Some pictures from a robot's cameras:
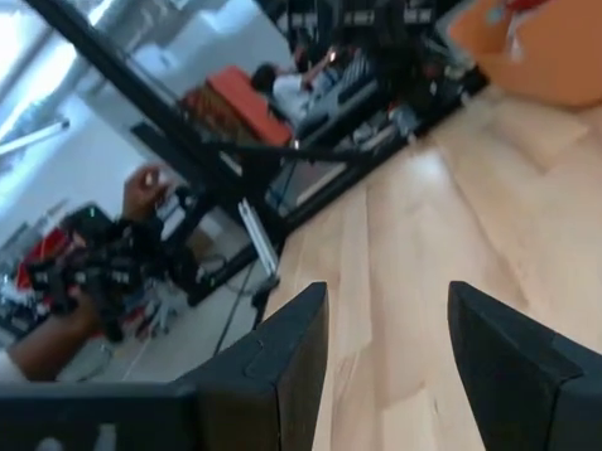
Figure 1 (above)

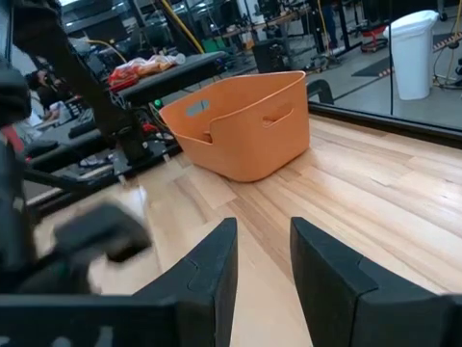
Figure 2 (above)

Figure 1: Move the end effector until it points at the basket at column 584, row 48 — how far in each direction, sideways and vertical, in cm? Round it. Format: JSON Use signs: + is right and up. {"right_cm": 20, "up_cm": 8}
